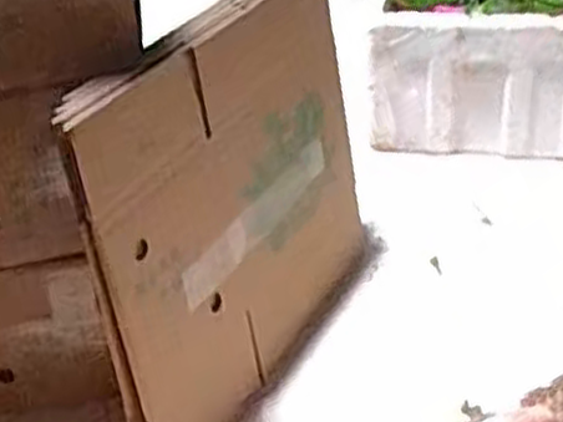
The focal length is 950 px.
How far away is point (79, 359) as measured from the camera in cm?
104.0

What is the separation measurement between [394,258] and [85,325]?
1.448 ft

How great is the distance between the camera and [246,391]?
3.368ft

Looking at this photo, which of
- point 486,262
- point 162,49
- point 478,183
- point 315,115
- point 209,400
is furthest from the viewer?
point 478,183

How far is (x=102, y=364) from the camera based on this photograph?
1040 millimetres

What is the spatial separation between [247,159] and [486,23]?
532mm

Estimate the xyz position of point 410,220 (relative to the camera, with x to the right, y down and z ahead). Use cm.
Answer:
(18.0, 1.4, 133.2)

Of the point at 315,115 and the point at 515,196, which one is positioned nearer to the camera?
the point at 315,115

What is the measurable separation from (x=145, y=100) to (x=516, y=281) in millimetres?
619

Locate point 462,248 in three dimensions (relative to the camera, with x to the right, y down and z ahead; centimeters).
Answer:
(24.1, 4.9, 127.4)

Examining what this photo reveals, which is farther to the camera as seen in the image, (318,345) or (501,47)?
(501,47)

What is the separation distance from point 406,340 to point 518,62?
0.452 m

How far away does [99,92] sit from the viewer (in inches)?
30.63

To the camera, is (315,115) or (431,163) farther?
(431,163)

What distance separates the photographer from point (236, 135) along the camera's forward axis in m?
0.949

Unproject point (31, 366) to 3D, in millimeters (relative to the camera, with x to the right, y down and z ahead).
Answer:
(-271, 169, 1048)

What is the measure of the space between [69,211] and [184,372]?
202 mm

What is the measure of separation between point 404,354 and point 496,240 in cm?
23.3

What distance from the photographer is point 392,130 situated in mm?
1452

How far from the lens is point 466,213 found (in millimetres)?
1317

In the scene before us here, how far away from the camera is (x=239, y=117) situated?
95.1cm

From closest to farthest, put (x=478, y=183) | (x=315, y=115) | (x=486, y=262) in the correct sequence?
(x=315, y=115) < (x=486, y=262) < (x=478, y=183)

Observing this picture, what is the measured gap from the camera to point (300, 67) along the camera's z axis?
41.34 inches
